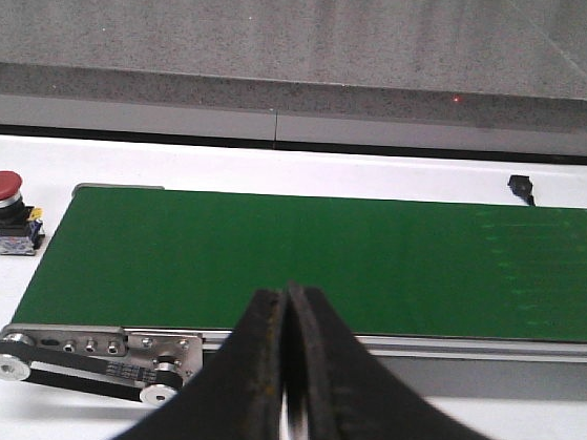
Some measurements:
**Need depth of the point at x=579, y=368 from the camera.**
43.4 cm

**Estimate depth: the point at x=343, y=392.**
7.3 cm

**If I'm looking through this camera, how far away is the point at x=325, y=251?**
41.6 cm

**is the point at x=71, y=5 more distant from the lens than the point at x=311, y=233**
yes

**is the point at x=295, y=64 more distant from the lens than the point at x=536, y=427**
yes

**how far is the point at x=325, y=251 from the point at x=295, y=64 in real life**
29.4 cm

